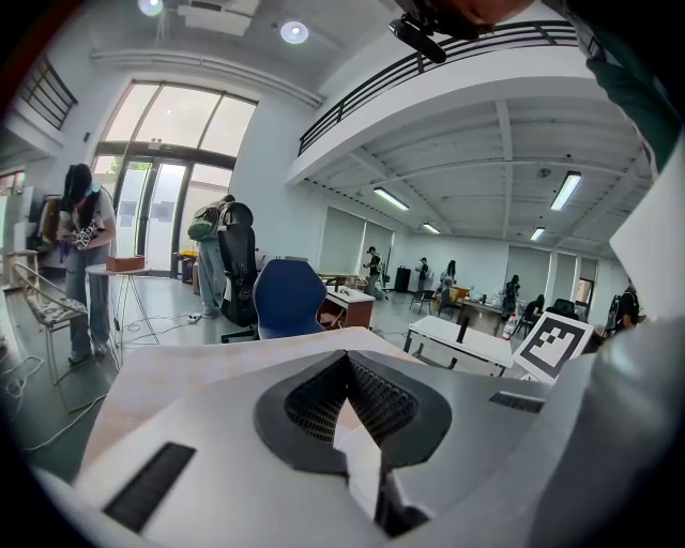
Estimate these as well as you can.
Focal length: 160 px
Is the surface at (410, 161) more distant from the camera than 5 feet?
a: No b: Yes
b
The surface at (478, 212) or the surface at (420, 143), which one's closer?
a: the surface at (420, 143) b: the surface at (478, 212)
a
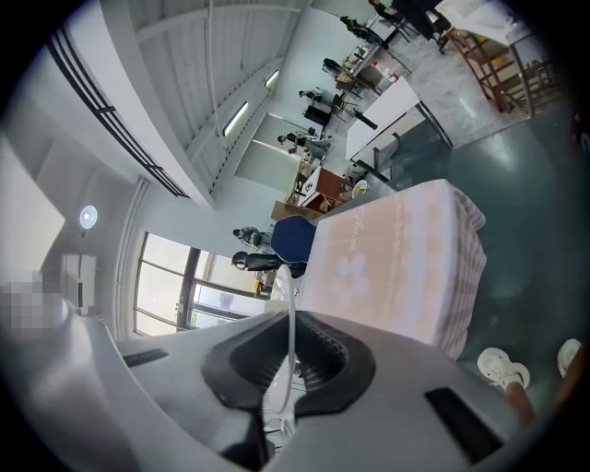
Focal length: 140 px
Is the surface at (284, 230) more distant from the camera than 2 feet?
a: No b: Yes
b
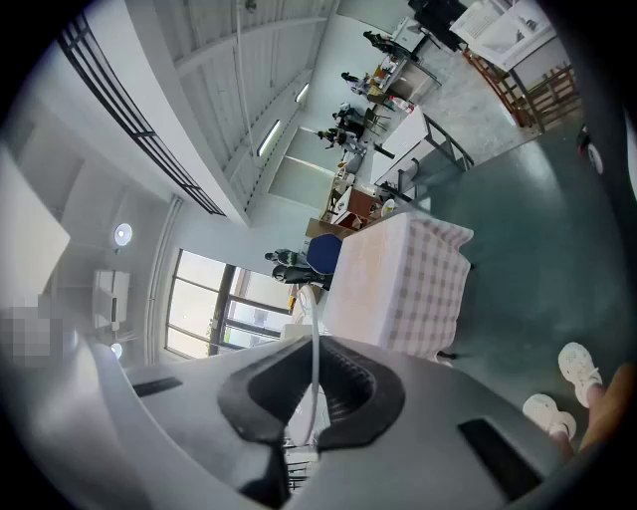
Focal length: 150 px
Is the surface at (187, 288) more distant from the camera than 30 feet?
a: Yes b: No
b
